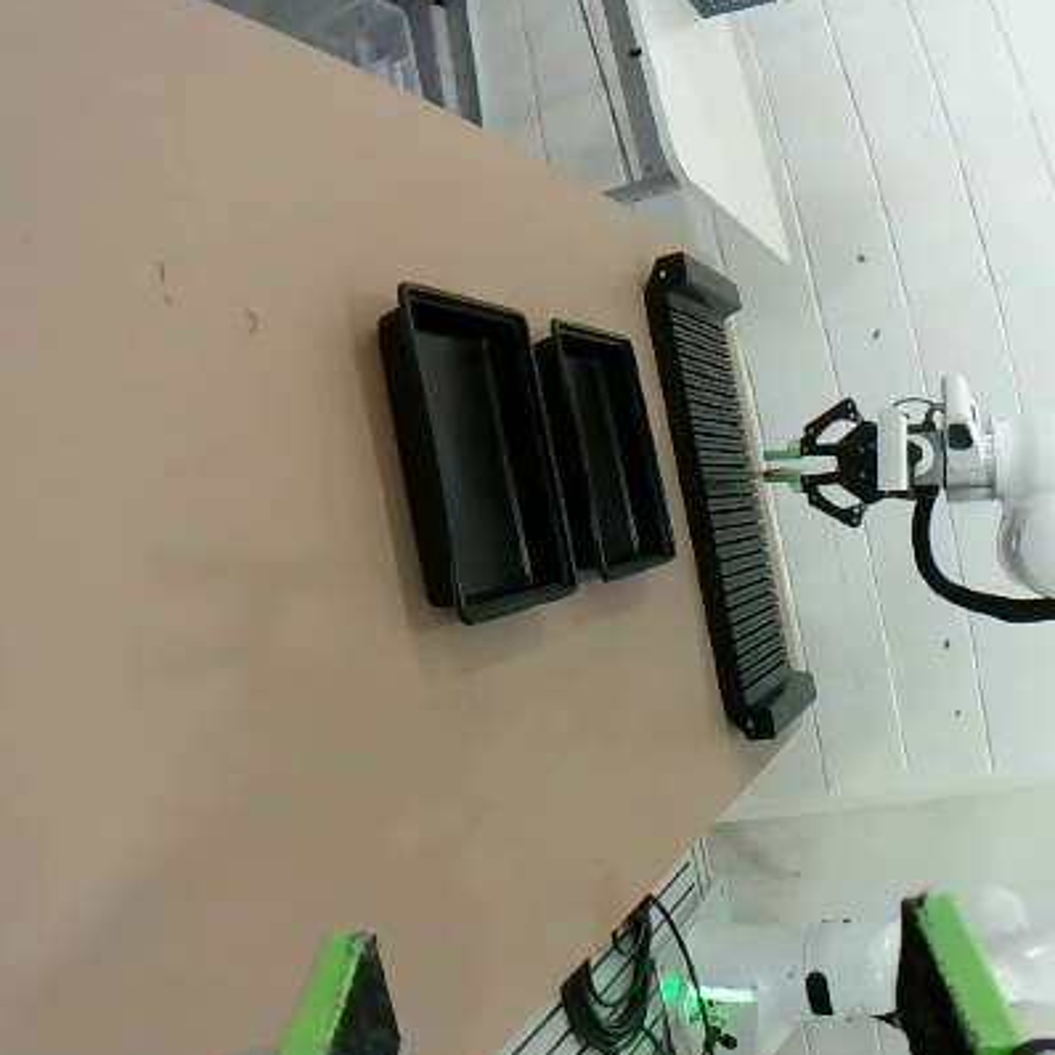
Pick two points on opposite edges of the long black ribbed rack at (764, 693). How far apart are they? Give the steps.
Physical size ~ 47.0 cm
Edges: (683, 255), (776, 734)
Apparent size = sqrt((776 - 683)**2 + (734 - 255)**2) = 488 px
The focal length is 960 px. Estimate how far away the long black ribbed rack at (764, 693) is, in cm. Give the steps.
Distance = focal length * physical size / apparent size = 960 * 47.0 / 488 = 92.5 cm
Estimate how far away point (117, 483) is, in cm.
33.1
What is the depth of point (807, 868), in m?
2.169
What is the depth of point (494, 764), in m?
0.553
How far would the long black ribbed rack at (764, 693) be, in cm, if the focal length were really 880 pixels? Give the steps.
Distance = focal length * physical size / apparent size = 880 * 47.0 / 488 = 84.8 cm
